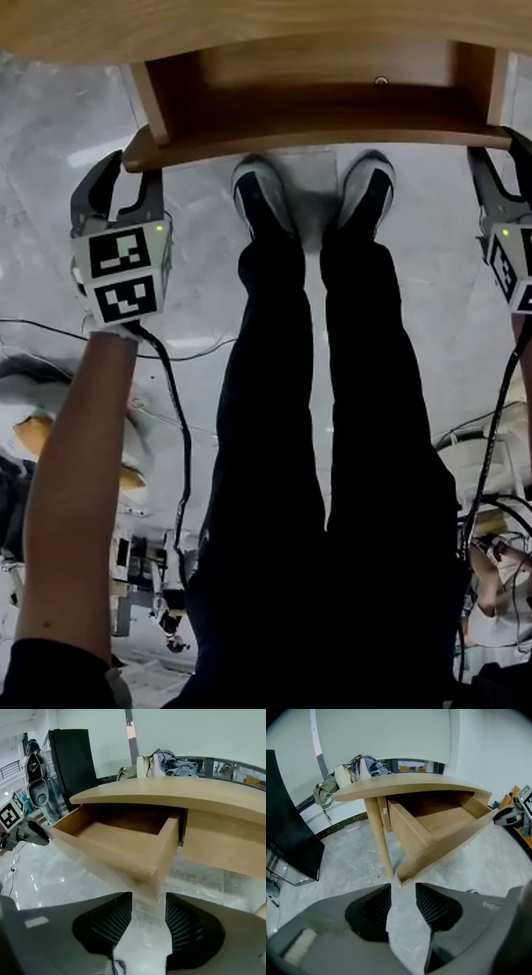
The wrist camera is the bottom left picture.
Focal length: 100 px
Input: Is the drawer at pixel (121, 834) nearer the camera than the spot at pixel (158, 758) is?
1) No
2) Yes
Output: 2
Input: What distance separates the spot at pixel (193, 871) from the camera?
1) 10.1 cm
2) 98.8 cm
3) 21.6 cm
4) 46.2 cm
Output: 4
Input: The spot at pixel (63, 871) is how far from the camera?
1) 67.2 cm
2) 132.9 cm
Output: 1
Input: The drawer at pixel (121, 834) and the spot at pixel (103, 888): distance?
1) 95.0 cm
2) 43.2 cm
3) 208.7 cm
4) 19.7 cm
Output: 2
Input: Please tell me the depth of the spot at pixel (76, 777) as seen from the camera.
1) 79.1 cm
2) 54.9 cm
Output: 1
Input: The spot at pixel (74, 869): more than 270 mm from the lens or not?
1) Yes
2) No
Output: 1
